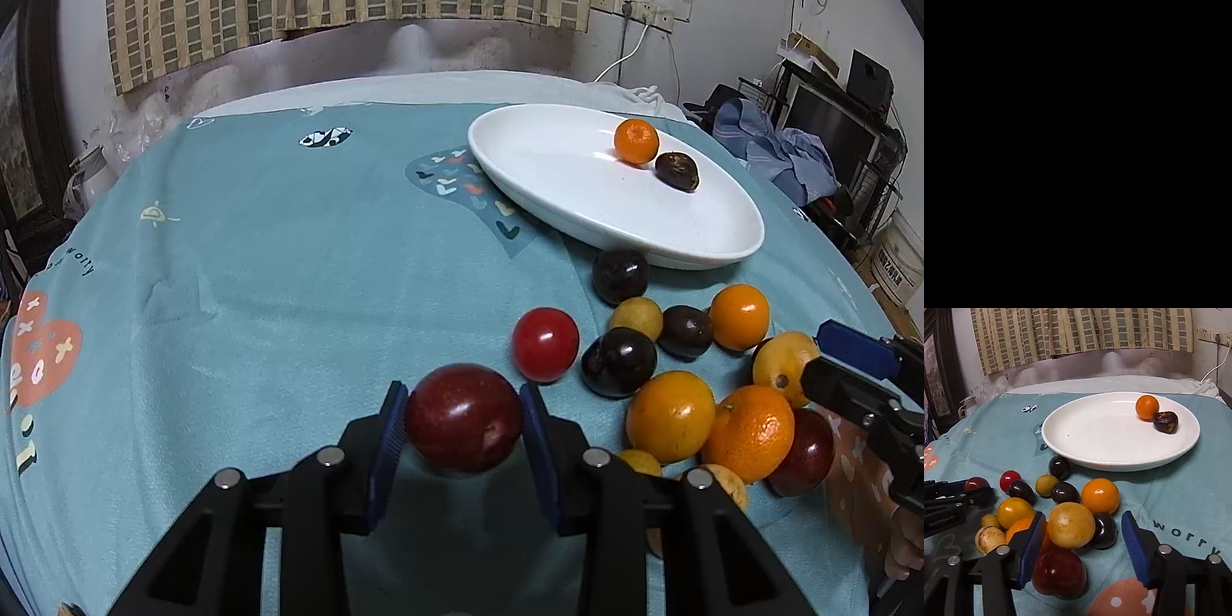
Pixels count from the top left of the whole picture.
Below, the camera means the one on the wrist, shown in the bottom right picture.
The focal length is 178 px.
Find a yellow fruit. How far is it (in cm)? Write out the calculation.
Location: (1071, 525)
Opposite edges: (1067, 549), (1076, 502)
Size in the image = sqrt((1076 - 1067)**2 + (549 - 502)**2) = 48 px
True size ~ 3.6 cm
Depth = focal length * true size / size in the image = 178 * 3.6 / 48 = 13.4 cm
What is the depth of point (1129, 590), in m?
0.113
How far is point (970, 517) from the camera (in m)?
0.197
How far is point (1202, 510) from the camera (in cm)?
15.1
